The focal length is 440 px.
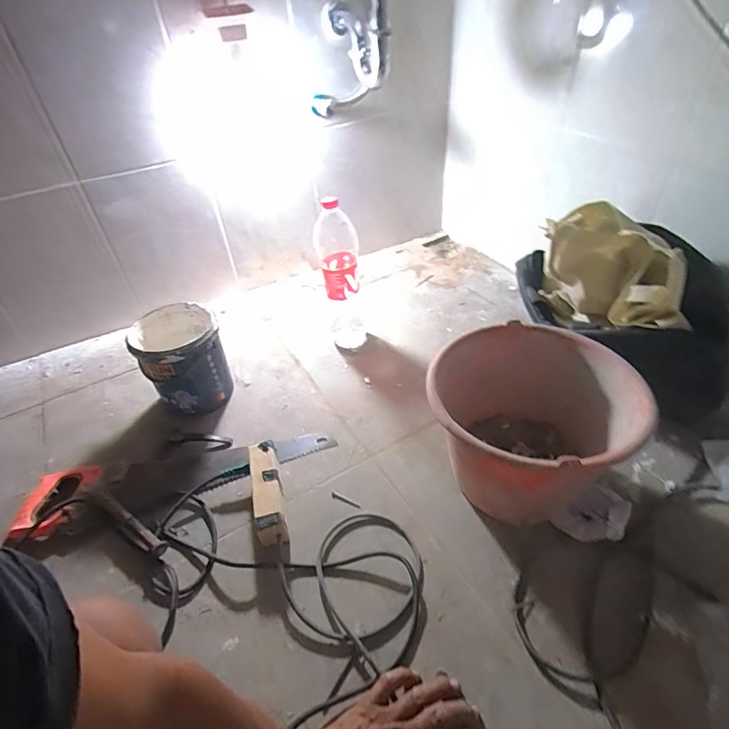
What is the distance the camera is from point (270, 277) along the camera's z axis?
123.0cm

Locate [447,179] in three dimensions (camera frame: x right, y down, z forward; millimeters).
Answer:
(248, -552, 1314)

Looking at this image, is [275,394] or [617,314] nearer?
[617,314]

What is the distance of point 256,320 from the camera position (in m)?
1.113

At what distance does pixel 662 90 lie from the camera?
2.506 feet

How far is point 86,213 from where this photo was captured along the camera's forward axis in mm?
942

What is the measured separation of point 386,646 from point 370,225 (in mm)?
1127

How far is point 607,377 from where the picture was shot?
2.072ft

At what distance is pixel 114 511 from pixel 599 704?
707 millimetres

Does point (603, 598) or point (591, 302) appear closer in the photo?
point (603, 598)

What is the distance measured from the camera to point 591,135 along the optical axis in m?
0.899

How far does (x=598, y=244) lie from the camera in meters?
0.706

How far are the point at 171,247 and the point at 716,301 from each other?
3.524ft

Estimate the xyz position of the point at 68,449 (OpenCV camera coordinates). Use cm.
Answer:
(-55.9, 16.2, 83.2)

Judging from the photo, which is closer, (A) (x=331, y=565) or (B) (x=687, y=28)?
(A) (x=331, y=565)

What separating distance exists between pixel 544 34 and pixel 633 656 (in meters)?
1.128

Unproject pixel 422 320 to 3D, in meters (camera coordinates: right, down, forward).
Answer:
(0.140, -0.105, 1.057)

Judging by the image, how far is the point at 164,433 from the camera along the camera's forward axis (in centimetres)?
81.3

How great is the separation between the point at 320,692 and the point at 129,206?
983 millimetres

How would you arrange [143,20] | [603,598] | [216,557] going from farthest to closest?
[143,20] → [216,557] → [603,598]

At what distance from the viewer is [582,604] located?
0.563m

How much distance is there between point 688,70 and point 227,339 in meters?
1.001

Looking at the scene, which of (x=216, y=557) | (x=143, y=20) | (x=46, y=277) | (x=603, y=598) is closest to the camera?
(x=603, y=598)
